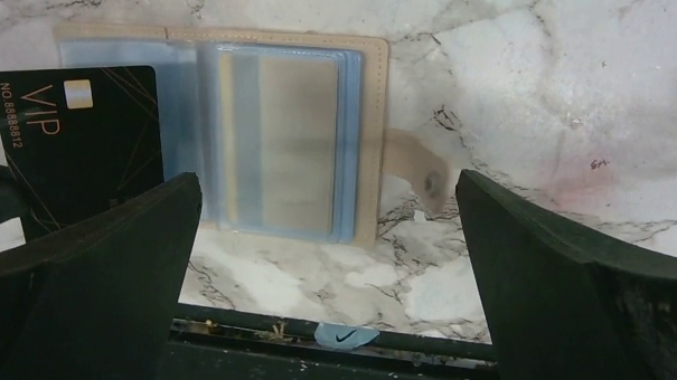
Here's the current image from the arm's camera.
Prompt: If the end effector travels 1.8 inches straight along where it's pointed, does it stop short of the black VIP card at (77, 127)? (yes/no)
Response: No

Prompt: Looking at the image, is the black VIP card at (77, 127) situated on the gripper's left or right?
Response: left

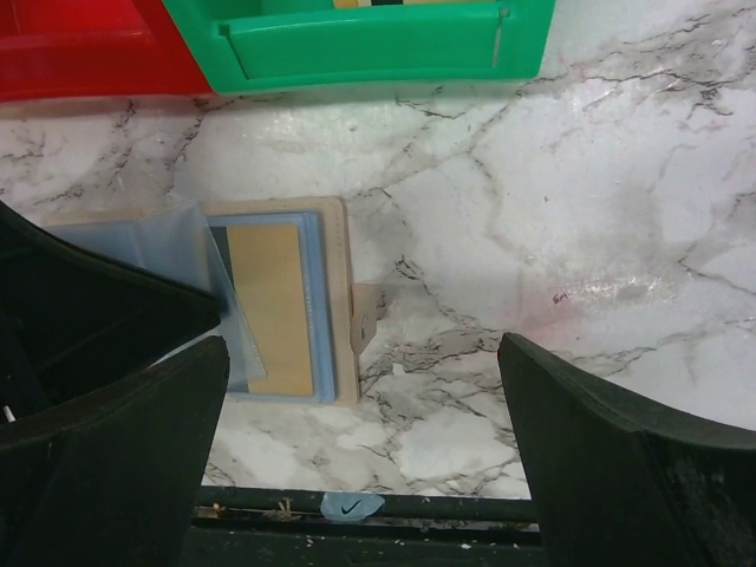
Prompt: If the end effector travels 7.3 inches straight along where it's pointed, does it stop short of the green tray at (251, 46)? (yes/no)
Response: No

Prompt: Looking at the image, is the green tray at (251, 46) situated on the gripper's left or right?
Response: left

